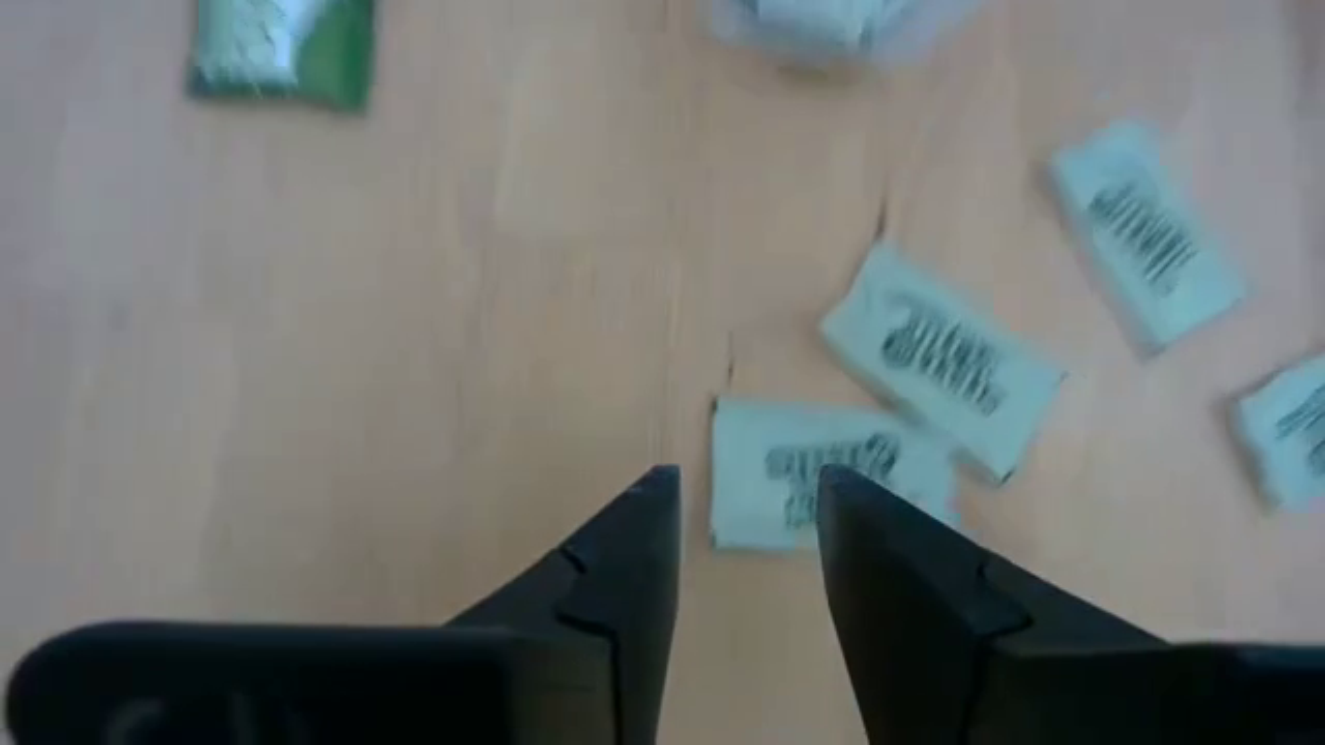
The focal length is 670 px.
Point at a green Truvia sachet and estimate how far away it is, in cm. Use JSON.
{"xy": [278, 48], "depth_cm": 15.4}
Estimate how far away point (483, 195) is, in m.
0.157
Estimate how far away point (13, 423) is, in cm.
13.2
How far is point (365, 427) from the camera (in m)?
0.143
